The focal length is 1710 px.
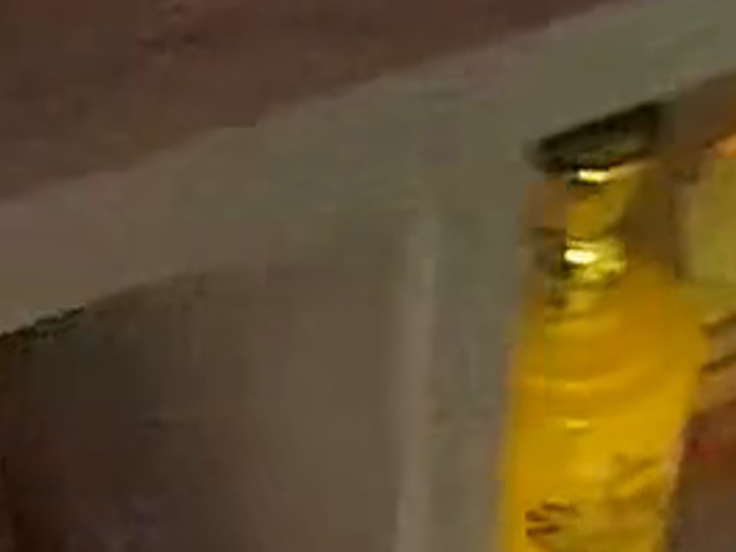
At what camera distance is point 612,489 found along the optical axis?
50.7 cm

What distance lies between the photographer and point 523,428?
51.1 cm

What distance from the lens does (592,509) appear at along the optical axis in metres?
0.51

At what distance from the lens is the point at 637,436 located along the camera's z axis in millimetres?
502

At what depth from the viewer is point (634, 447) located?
19.82 inches

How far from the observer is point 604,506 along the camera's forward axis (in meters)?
0.51

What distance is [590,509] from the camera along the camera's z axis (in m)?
0.51
